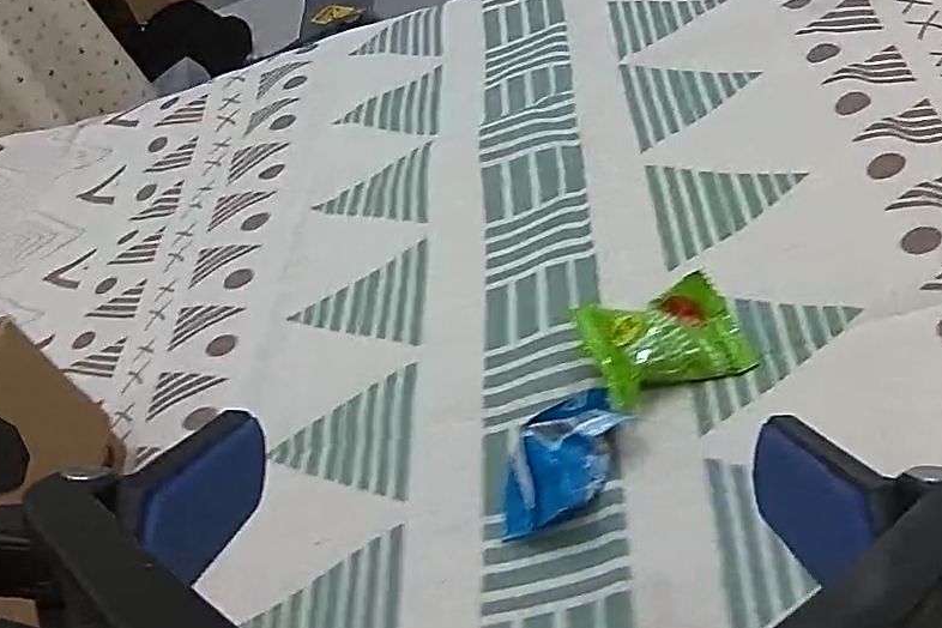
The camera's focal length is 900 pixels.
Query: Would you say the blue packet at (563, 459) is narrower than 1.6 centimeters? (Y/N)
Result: N
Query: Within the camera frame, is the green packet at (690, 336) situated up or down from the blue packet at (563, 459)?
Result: up
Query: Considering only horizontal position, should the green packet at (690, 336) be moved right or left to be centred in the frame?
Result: left
